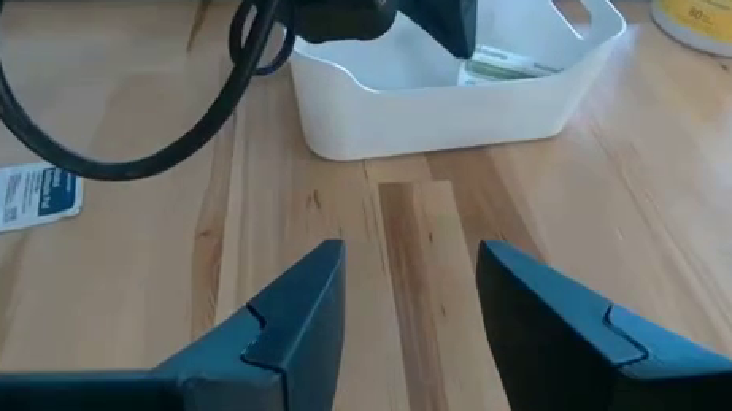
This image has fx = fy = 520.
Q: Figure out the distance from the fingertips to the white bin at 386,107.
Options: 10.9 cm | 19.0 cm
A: 19.0 cm
